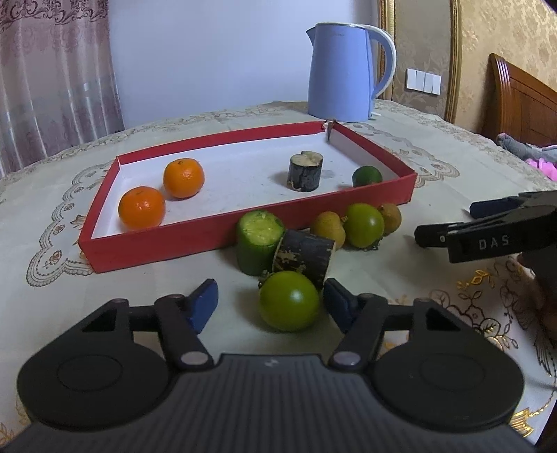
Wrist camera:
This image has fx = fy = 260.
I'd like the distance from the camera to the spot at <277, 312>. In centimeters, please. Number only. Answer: 12.9
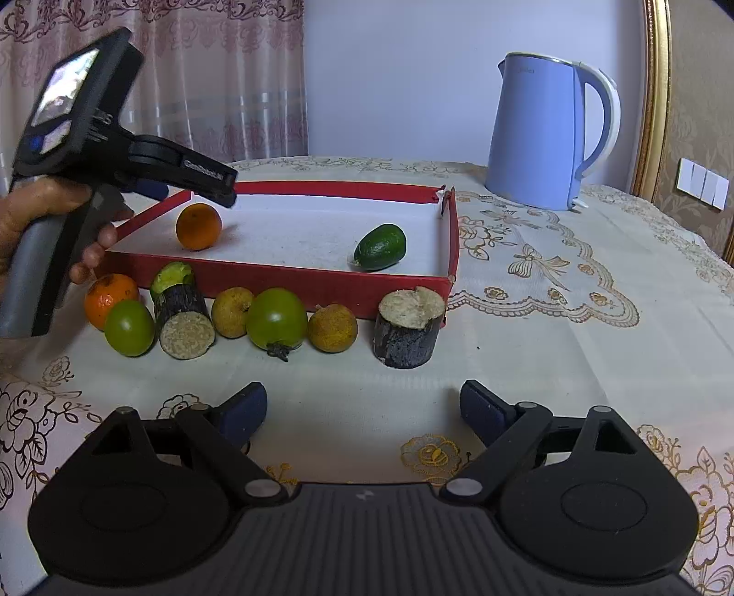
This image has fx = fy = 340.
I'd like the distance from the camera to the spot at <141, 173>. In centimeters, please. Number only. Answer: 16.8
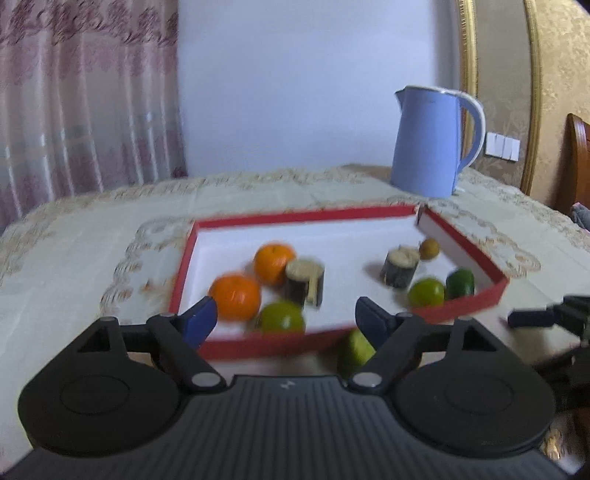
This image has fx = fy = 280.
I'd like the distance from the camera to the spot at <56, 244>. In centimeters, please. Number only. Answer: 33.1
